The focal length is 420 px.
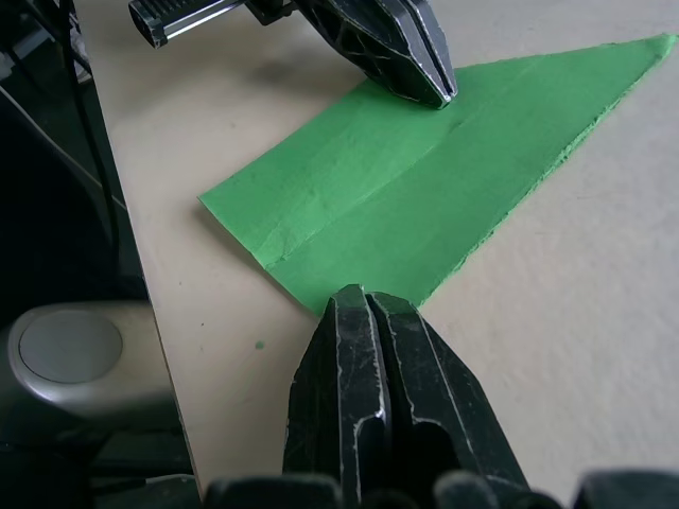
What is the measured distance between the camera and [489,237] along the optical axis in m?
0.107

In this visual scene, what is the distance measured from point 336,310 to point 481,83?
0.324 ft

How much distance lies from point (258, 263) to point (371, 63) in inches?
3.06

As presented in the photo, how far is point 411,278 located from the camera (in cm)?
10.7

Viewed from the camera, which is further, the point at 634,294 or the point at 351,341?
the point at 634,294

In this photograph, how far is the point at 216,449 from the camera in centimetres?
9.2

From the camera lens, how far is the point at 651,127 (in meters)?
0.111

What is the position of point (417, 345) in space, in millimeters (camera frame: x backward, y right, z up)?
(-69, 13, -16)

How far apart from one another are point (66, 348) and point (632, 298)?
325 millimetres

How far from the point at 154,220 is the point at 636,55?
0.525 ft

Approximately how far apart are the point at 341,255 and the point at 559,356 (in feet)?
0.192

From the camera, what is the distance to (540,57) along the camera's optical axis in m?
0.135

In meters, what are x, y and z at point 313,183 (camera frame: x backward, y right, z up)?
(-0.131, -0.008, 0.021)

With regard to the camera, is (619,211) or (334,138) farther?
(334,138)

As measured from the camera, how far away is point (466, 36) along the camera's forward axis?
14.9 cm

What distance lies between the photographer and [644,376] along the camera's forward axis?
0.083 meters

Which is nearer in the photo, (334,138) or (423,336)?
(423,336)

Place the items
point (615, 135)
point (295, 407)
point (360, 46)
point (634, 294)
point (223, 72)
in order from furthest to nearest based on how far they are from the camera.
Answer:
point (223, 72), point (360, 46), point (615, 135), point (634, 294), point (295, 407)

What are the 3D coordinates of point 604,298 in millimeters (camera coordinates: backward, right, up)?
(-93, 60, -11)

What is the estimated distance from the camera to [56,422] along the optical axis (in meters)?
0.280

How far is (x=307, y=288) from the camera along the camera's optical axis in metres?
0.113

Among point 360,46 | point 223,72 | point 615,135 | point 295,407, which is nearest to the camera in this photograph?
point 295,407

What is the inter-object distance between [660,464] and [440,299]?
0.167 ft
